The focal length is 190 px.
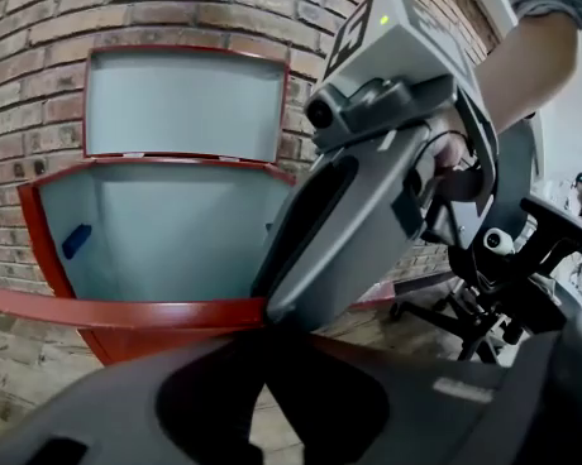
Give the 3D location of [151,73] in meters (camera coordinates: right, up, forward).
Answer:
(-0.231, 0.288, 0.222)

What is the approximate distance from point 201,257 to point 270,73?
15.93 inches

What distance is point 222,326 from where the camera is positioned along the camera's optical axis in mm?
80

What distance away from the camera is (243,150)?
333mm

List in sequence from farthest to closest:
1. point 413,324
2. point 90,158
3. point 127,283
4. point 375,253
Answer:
point 413,324 → point 127,283 → point 90,158 → point 375,253

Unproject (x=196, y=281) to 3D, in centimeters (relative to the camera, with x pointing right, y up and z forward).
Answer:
(-22.2, -11.7, 40.7)

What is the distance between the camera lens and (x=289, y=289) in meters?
0.08

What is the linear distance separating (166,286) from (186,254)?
0.11 m

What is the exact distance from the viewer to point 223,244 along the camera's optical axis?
391mm

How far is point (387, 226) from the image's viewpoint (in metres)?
0.07

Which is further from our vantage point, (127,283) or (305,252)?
(127,283)

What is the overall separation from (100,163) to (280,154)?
34.3 cm

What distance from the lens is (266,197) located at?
37.7cm

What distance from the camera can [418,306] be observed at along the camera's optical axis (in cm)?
72.7

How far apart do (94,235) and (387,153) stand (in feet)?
1.36

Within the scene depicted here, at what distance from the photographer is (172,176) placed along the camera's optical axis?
0.944 ft

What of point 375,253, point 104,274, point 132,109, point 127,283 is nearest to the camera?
point 375,253

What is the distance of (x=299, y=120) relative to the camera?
1.231ft

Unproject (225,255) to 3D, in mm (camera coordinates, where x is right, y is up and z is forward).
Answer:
(-145, -53, 406)

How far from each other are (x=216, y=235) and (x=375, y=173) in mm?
353

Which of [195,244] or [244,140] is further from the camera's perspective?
[195,244]

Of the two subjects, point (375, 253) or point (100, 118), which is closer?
point (375, 253)

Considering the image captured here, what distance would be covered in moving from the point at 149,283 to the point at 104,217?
18.4 centimetres
